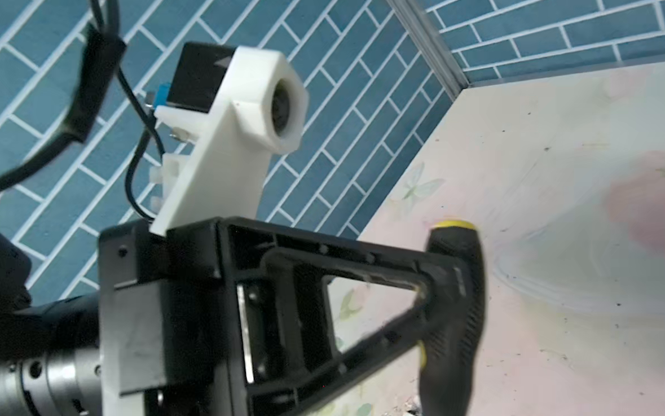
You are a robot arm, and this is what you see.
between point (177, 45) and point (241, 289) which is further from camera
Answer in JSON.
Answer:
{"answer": "point (177, 45)"}
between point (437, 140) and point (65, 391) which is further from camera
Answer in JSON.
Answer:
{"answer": "point (437, 140)"}
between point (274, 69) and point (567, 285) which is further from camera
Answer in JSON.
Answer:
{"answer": "point (567, 285)"}
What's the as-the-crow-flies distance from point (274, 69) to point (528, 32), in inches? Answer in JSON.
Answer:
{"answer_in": 22.4}
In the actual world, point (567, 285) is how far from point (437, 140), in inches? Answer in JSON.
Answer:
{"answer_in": 15.4}
